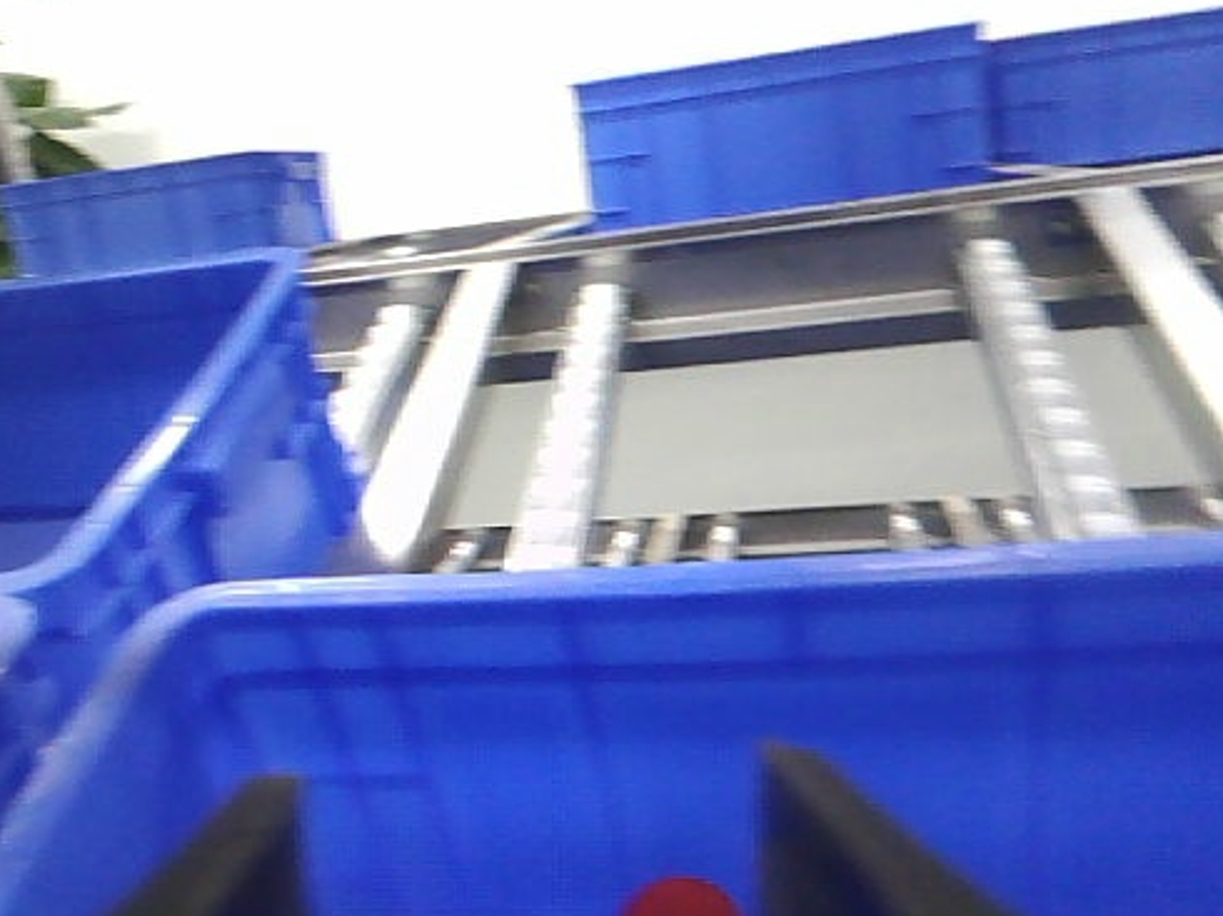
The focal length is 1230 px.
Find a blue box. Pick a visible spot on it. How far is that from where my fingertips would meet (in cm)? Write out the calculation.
Where the fingertips would meet: pixel (535, 852), depth ~ 11.7 cm
Blue box: pixel (864, 118), depth ~ 132.4 cm
Ahead = object depth - fingertip depth = 132.4 - 11.7 = 120.7 cm
Right of the fingertips ~ 38.4 cm
Down from the fingertips ~ -45.7 cm
Distance = sqrt(ahead**2 + right**2 + down**2) = sqrt(120.7**2 + 38.4**2 + (-45.7)**2) = 134.7 cm
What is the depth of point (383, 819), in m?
0.459
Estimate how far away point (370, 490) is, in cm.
76.5
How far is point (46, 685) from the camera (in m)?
0.440
